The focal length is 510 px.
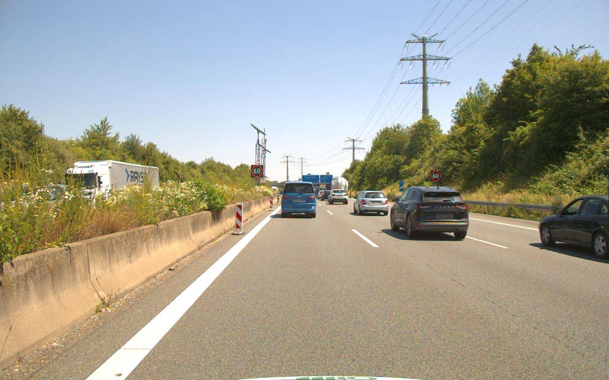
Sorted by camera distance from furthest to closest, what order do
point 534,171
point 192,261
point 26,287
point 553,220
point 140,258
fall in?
point 534,171
point 553,220
point 192,261
point 140,258
point 26,287

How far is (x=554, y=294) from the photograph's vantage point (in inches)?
298

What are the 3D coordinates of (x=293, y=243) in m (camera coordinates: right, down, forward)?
(-0.45, 1.52, 14.32)

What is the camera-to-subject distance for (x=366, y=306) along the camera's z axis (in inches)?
267

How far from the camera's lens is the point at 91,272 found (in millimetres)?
6443

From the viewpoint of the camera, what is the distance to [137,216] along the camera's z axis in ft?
32.1

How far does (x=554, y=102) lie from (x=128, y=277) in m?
38.1

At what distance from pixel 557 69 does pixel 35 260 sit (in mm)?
42591

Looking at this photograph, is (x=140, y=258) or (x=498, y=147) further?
(x=498, y=147)

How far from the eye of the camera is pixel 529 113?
151ft

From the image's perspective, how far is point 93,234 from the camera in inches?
289

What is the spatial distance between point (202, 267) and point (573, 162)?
2944 cm

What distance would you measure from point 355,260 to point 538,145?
116 ft

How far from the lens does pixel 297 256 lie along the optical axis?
11645 mm

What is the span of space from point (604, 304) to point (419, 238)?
924 cm

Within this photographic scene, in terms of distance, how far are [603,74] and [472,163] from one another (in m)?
16.4

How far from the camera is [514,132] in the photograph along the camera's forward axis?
45258 millimetres

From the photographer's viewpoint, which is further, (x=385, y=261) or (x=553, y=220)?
(x=553, y=220)

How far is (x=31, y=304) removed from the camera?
16.2ft

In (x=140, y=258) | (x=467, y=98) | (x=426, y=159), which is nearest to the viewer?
(x=140, y=258)

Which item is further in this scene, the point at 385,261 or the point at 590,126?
the point at 590,126

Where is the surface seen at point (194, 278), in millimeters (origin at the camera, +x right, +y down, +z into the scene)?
(-1952, 1481, 8695)

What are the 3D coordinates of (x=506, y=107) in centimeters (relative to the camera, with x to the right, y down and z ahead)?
(1908, -731, 4962)
